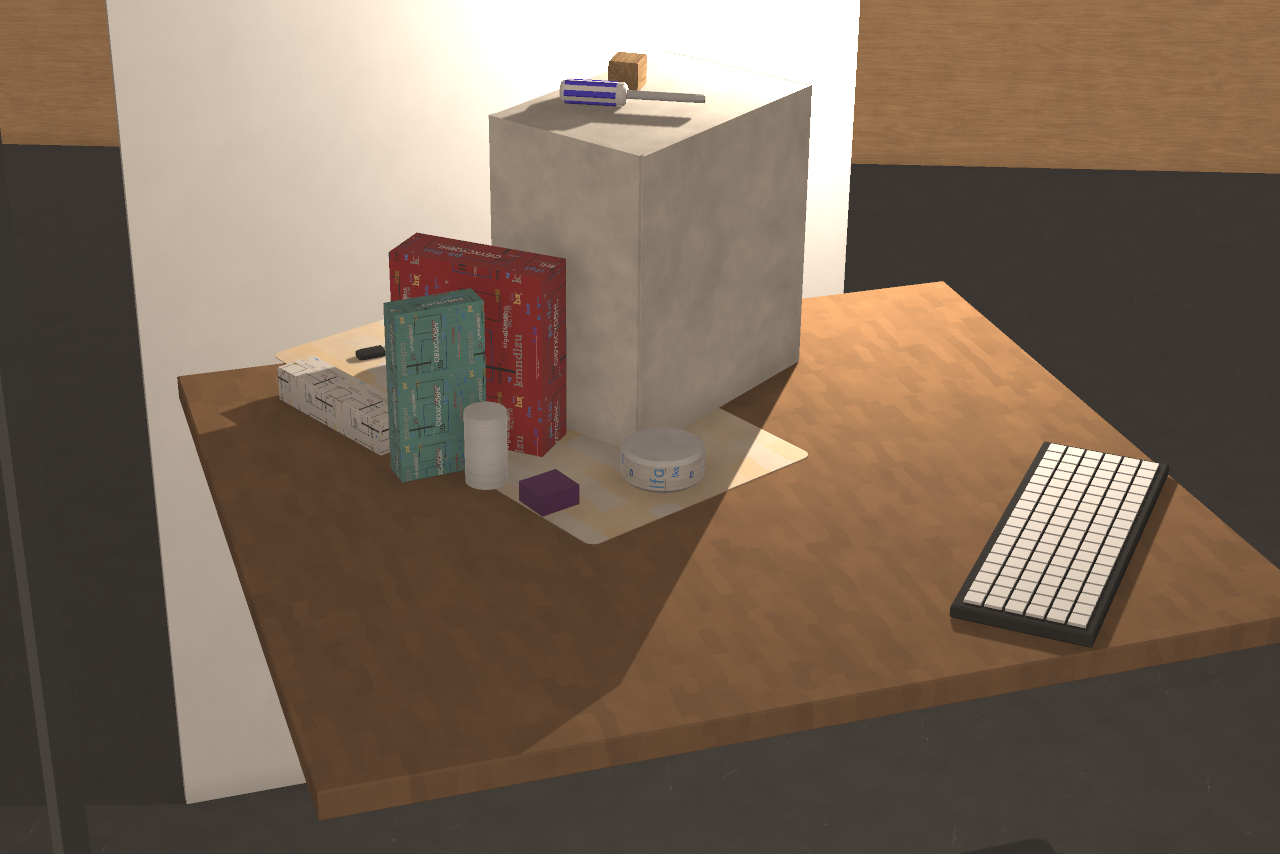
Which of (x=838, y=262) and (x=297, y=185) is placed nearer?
(x=297, y=185)

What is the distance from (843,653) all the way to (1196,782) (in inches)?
53.96

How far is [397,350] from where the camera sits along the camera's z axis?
2134 millimetres

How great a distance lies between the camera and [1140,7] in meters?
5.215

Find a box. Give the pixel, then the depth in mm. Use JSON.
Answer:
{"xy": [337, 401], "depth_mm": 2283}

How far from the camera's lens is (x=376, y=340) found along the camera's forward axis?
2.508m

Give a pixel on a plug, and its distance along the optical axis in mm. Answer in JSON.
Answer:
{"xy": [370, 352], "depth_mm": 2457}

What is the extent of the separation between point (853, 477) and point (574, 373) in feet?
1.013

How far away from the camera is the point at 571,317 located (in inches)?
88.66

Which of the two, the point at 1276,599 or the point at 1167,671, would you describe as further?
the point at 1167,671

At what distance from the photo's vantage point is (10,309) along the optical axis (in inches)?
58.06

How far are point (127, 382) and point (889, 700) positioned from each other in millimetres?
2679

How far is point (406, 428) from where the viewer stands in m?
2.175

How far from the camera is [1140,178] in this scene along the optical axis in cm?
534.4

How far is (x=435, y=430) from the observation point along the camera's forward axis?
219.1 cm

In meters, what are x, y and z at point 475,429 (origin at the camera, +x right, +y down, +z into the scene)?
(-0.162, 0.002, 2.160)

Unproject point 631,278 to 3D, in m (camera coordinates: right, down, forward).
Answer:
(-0.008, -0.148, 2.181)

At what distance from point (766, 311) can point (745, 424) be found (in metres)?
0.138

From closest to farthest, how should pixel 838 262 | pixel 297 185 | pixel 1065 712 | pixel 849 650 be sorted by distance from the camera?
1. pixel 849 650
2. pixel 297 185
3. pixel 838 262
4. pixel 1065 712
